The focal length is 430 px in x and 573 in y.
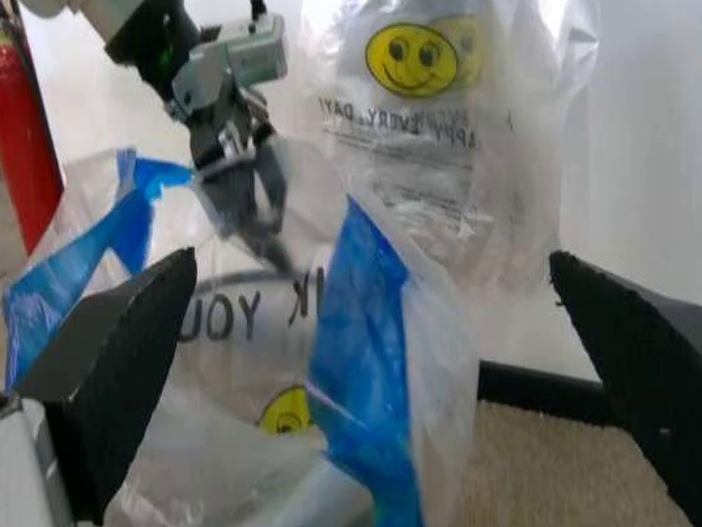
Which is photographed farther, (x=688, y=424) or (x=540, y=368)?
(x=540, y=368)

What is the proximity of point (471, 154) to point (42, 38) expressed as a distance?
78.0 cm

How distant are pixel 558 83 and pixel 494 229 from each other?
14.4 cm

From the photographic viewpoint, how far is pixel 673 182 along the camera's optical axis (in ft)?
1.590

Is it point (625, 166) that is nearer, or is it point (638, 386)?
point (638, 386)

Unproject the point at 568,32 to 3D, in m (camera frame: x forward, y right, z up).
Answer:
(0.359, 0.180, 0.144)

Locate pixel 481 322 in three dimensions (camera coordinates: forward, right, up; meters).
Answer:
(0.607, 0.182, -0.061)

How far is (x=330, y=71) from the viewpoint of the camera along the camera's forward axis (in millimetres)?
521

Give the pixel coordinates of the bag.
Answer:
(357, 330)

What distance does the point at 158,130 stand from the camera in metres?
0.706

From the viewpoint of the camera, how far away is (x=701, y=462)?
0.270ft

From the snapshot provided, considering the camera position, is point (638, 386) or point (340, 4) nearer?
point (638, 386)

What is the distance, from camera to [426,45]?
1.579 ft

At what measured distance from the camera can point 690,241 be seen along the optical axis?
49.6cm

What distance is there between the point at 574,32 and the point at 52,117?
88.5 cm

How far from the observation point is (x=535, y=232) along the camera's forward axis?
1.363 ft

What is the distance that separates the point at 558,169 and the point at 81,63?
77.7 centimetres

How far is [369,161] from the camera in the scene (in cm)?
52.6
